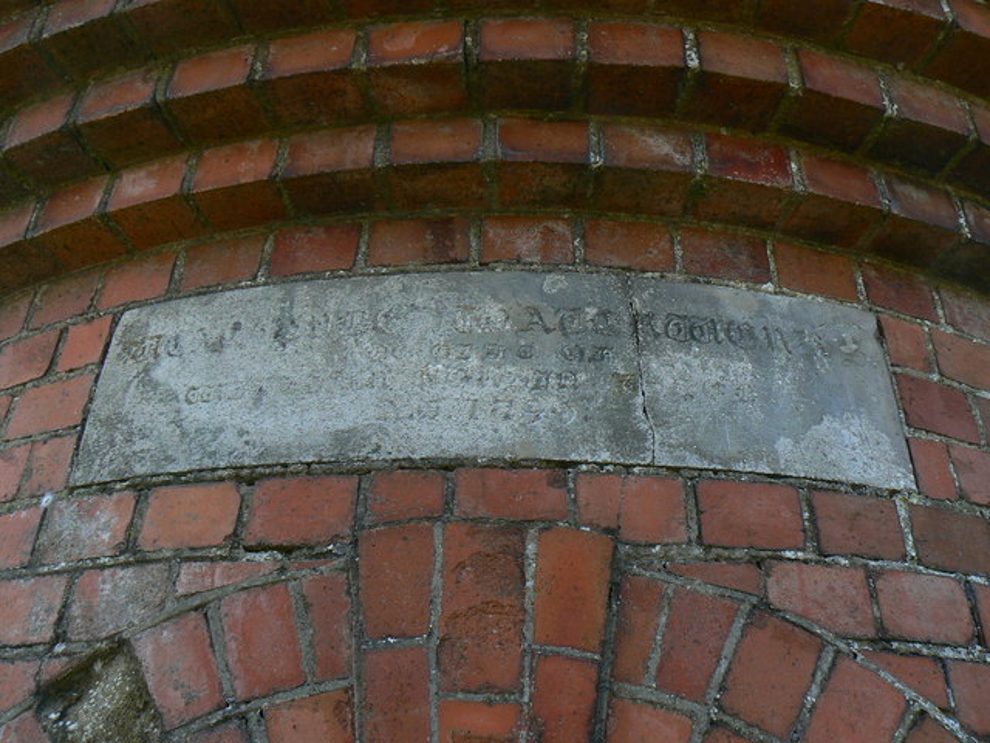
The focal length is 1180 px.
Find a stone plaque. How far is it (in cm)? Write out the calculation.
Pixel: (494, 376)
Edge pixels: (104, 376), (890, 383)
Size in the image = sqrt((890 - 104)^2 + (383 - 376)^2) = 786 px
True size: about 87.0 cm
Distance = focal length * true size / size in the image = 1180 * 87.0 / 786 = 130.6 cm
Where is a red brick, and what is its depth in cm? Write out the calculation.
Pixel: (481, 609)
Edge pixels: (478, 691), (484, 527)
Size in the image = sqrt((484 - 478)^2 + (691 - 527)^2) = 164 px
True size: about 16.1 cm
Distance = focal length * true size / size in the image = 1180 * 16.1 / 164 = 115.8 cm
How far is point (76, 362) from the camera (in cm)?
140.2
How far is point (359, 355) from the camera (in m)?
1.31
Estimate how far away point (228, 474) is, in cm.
126.7
